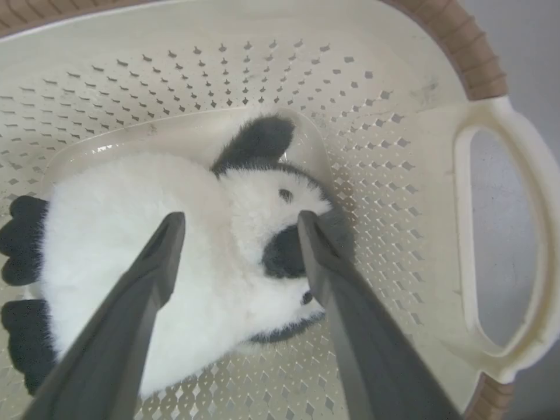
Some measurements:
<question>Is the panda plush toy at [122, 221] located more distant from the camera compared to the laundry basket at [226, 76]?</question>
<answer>no</answer>
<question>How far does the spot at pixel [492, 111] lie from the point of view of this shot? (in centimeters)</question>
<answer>Depth: 11.1 centimeters.</answer>
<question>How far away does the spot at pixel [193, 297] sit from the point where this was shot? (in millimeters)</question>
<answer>Roughly 145 millimeters from the viewpoint.</answer>
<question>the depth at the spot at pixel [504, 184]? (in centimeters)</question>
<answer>Roughly 28.3 centimeters.</answer>
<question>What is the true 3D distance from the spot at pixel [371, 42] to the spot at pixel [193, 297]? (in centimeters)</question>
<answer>Close to 14.8 centimeters.</answer>
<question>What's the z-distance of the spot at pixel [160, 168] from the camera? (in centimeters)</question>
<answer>Somewhere near 15.5 centimeters.</answer>
